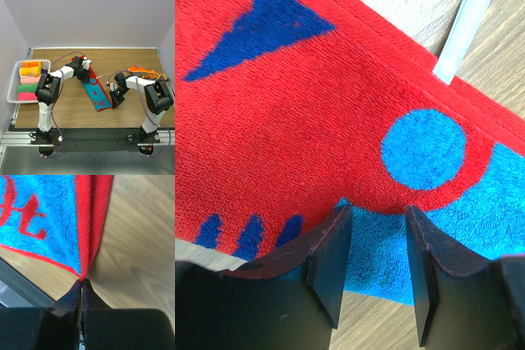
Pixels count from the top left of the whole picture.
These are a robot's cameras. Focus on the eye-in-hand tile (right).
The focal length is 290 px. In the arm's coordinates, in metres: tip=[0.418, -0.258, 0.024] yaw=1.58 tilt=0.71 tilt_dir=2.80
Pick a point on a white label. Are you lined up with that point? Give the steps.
White label: pixel (459, 40)
Going straight down, the gripper lands at: (375, 208)
Gap right in the image ≈ 0.044 m
Gap up in the image ≈ 0.085 m
Image right, in the arm's axes = (cos(yaw), sin(yaw)) = (cos(1.58), sin(1.58)) = (-0.009, 1.000)
Image up, in the arm's axes = (-sin(yaw), cos(yaw)) = (-1.000, -0.009)
Move = gap right × image right + gap up × image up = 0.044 × (-0.009, 1.000) + 0.085 × (-1.000, -0.009) = (-0.085, 0.043) m
Target = tip + move = (0.418, -0.258) + (-0.085, 0.043) = (0.333, -0.215) m
Length of the move = √((-0.085)² + 0.043²) = 0.095 m
Lined up (within 0.02 m)? 0.095 ≥ 0.02, so no
